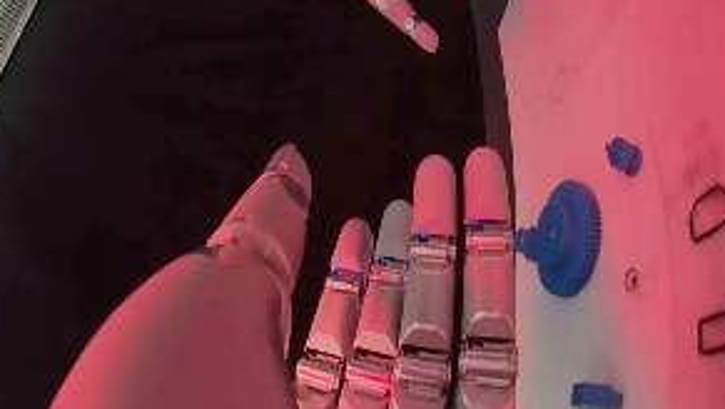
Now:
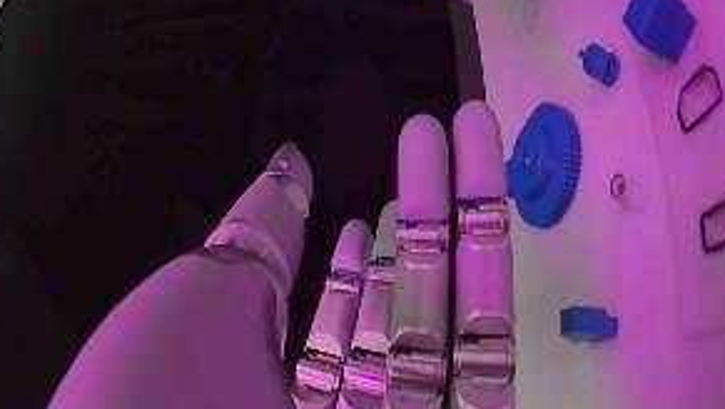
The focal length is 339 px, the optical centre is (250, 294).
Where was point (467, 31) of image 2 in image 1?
[496, 86]
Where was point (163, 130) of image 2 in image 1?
[190, 154]
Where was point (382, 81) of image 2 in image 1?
[407, 118]
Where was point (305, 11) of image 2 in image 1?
[333, 43]
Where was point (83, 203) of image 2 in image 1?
[108, 220]
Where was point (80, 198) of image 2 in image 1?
[106, 215]
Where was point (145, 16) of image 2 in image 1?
[174, 37]
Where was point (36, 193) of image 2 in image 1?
[61, 205]
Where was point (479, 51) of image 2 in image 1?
[507, 109]
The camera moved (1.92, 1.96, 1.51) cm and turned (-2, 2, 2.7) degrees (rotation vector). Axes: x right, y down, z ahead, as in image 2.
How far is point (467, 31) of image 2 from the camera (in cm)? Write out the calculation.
In image 1: (496, 86)
Lens distortion: too large to triangulate
Depth: about 27.8 cm
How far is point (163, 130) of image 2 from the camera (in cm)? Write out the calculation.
In image 1: (190, 154)
Lens distortion: too large to triangulate
Depth: about 68.5 cm
